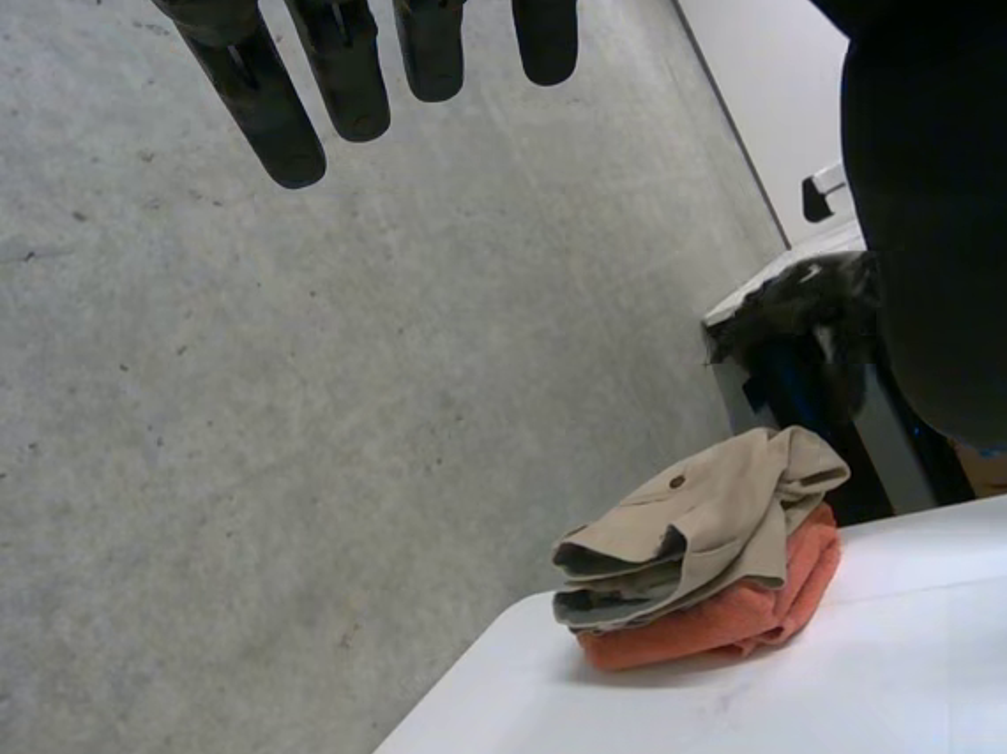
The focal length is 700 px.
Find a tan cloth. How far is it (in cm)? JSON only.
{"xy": [709, 525], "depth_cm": 52.0}
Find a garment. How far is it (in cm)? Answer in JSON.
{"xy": [751, 617], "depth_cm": 51.3}
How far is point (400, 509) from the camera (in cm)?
82.6
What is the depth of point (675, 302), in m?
1.66
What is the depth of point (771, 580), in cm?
52.0
